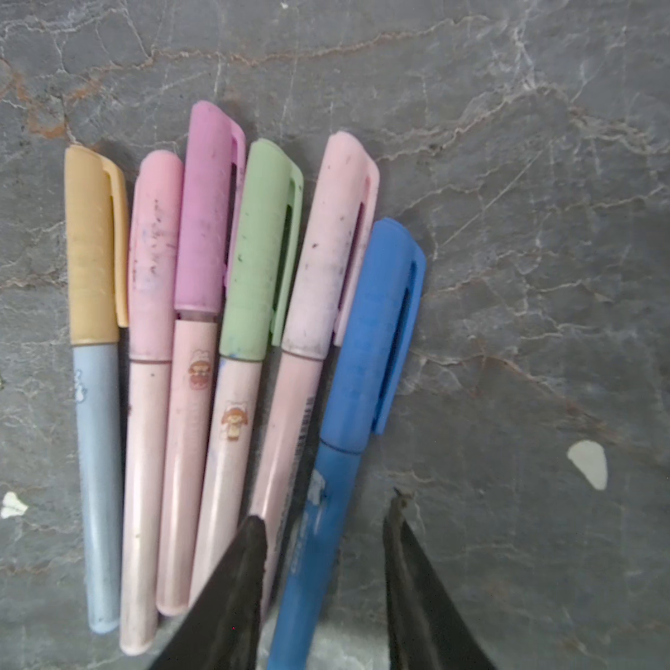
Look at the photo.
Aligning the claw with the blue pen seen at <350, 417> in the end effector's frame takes 9 mm to the right and 21 mm up.
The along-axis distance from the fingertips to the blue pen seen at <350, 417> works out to 17 mm.
